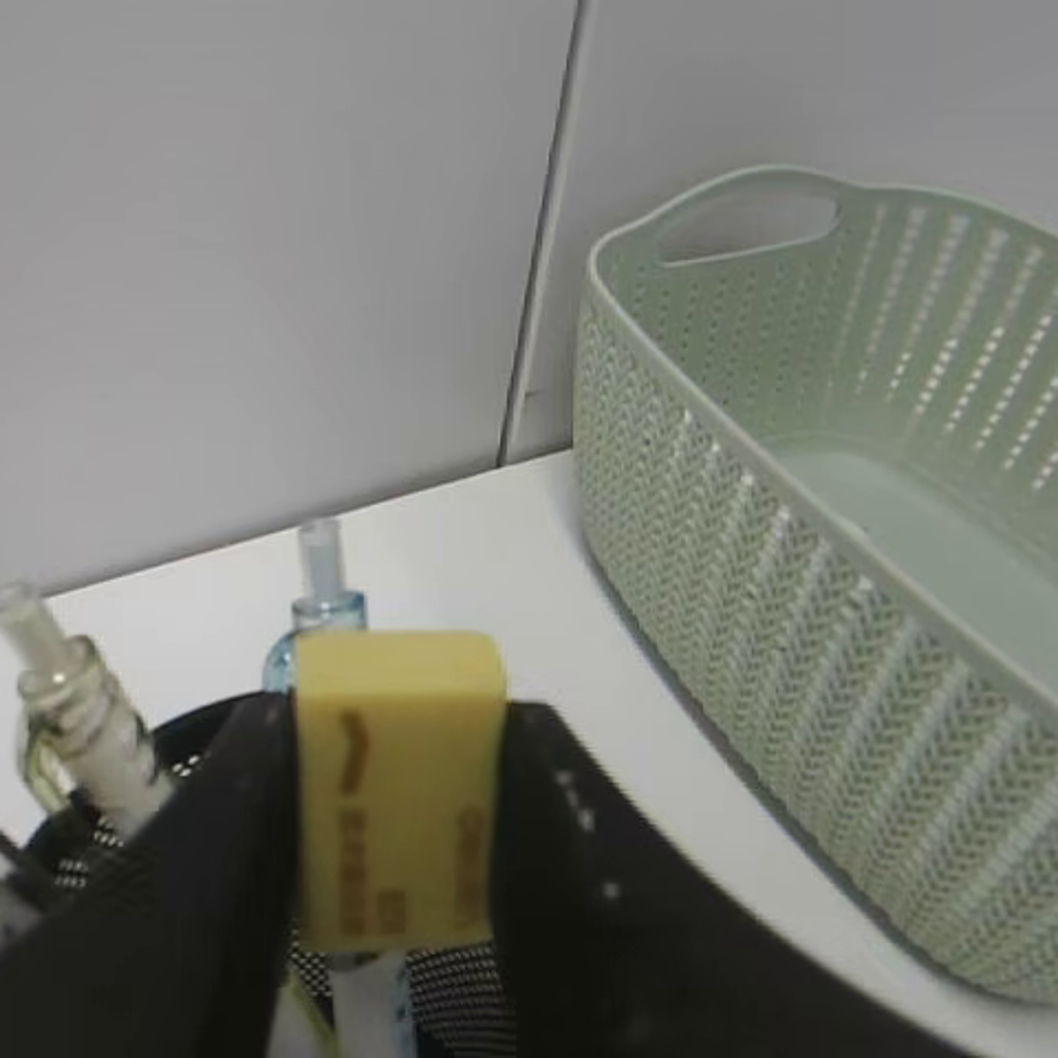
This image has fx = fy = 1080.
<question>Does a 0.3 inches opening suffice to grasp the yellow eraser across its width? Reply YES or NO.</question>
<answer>NO.</answer>
